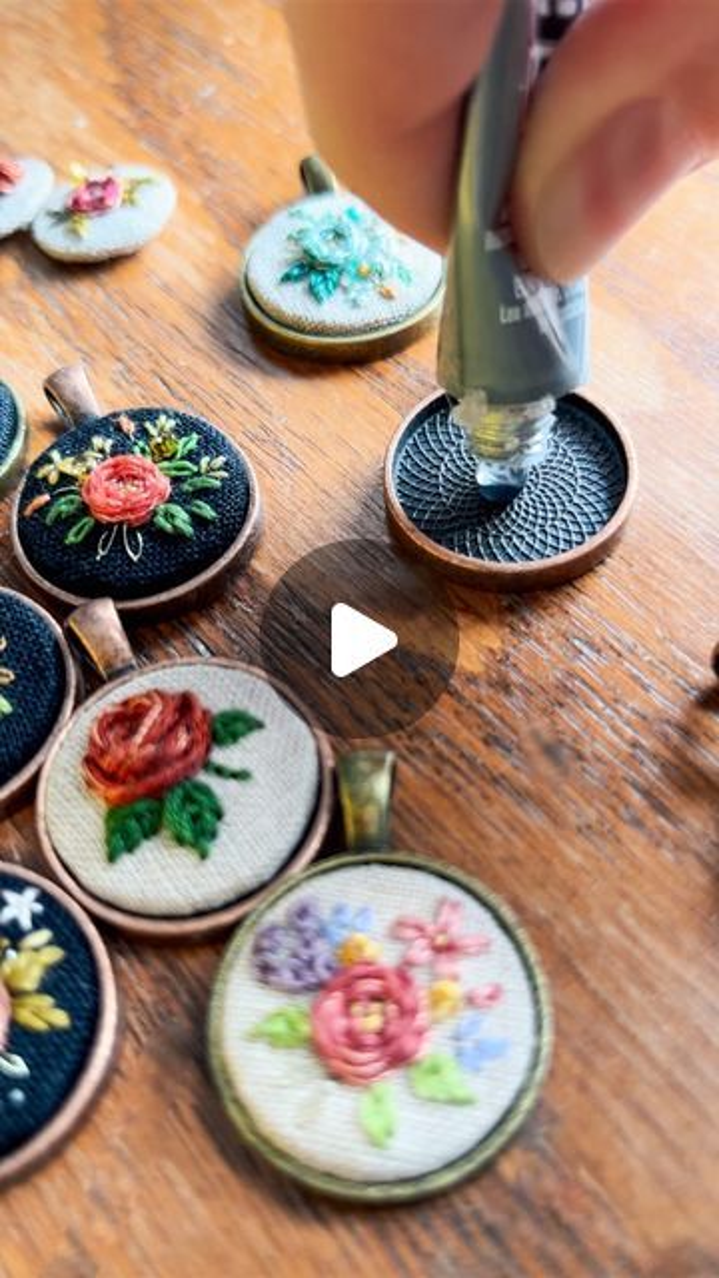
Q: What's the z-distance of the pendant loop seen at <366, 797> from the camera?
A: 19.8 cm
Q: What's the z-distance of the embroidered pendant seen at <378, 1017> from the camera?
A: 18.7 cm
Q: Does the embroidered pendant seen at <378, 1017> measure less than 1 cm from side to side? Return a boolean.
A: False
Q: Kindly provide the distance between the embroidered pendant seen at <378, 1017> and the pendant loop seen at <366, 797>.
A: 2.2 cm
